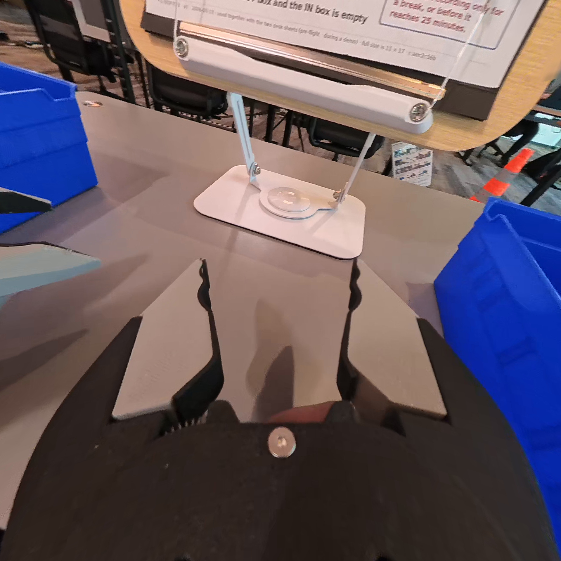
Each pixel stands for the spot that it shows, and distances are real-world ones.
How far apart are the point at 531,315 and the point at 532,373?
0.110 feet

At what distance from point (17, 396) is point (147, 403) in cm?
15.7

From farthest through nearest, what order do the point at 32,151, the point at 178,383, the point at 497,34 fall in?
1. the point at 32,151
2. the point at 497,34
3. the point at 178,383

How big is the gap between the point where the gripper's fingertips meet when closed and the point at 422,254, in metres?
0.254

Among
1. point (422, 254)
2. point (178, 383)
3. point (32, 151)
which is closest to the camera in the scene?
point (178, 383)

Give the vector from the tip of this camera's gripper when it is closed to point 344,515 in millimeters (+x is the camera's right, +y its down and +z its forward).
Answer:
(11, 55, -112)

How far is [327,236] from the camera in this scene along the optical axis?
303 mm

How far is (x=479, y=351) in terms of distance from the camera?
17.5 cm

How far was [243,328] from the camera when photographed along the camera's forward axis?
200 mm

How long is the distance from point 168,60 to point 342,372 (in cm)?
28.8

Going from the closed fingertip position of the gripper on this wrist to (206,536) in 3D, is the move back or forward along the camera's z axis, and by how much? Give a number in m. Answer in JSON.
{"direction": "back", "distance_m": 0.114}

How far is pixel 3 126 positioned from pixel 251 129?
2011mm

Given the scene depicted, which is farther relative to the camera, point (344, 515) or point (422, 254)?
point (422, 254)

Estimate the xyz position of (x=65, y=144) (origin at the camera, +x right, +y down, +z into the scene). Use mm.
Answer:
(-224, -142, 246)

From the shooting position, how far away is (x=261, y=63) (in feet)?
0.587

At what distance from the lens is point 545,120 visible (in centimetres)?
284.7

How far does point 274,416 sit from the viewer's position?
15.9cm

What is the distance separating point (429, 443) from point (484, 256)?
20.6 centimetres

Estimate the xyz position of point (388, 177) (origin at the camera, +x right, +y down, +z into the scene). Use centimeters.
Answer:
(22.0, -21.0, 48.0)

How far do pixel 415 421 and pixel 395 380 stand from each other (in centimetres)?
1.1

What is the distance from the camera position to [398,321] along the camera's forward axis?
87mm

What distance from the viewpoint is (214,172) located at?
37.6 centimetres

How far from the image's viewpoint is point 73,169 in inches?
10.39

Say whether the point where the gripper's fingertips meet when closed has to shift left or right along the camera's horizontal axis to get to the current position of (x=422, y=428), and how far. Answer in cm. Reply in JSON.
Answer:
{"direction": "right", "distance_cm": 3.4}

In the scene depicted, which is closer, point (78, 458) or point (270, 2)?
point (78, 458)

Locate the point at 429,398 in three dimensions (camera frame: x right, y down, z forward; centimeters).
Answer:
(3.9, 3.1, 6.2)

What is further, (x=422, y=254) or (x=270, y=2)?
(x=422, y=254)
